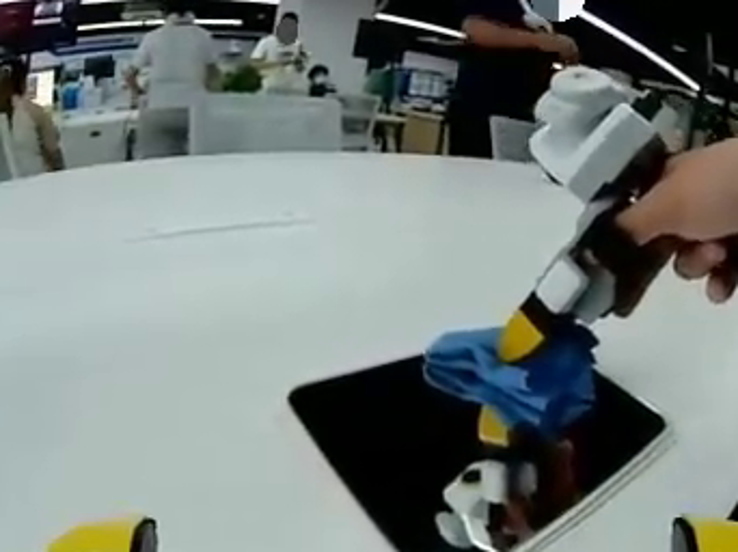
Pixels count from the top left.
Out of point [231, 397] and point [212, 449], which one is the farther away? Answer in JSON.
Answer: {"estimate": "point [231, 397]"}
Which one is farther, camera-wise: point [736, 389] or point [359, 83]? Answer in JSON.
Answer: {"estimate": "point [359, 83]"}
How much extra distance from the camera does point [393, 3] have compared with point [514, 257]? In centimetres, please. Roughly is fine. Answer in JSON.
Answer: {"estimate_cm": 394}
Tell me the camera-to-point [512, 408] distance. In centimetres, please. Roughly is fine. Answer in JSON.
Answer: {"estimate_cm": 27}
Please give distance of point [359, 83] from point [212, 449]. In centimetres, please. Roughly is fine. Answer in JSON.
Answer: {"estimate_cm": 445}
